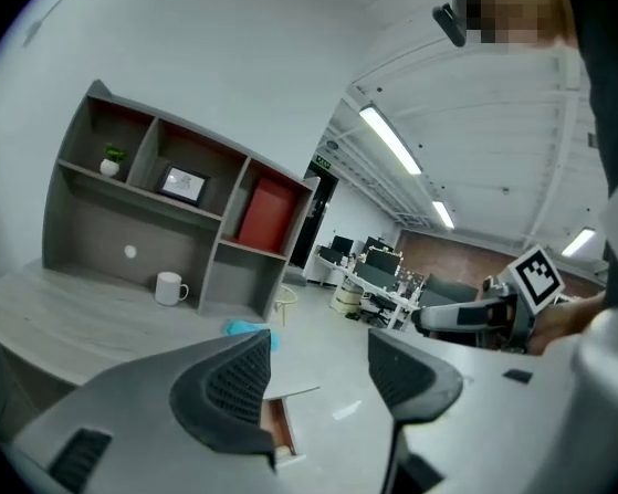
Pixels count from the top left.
Straight-line distance, point (344, 234) to point (240, 104) in m? Just the number.
Answer: 4.01
How far does point (240, 104) lie from the point of view of this shot in m? Just the number.
Answer: 0.52
Of point (331, 128) and point (346, 308), which has the smaller depth?
Answer: point (331, 128)
what is distance of point (321, 293) to the camera
Give it in m. Just the number.
Answer: 3.64
At what distance from the camera does point (363, 193) appear in m? Just the number.
Answer: 4.35
Point (344, 234) and point (333, 317): which is further from the camera?
Answer: point (344, 234)
